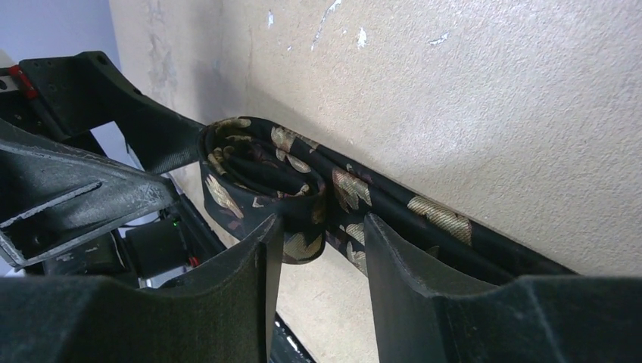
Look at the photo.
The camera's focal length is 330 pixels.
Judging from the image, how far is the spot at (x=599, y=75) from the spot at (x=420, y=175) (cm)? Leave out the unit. 6.4
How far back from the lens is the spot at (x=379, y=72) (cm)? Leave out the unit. 13.6
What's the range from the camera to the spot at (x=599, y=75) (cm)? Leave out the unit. 8.4
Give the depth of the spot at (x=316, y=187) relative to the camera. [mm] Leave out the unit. 160
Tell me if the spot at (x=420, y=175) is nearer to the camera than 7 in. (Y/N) Y
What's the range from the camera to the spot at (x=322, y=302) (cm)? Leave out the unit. 22.1
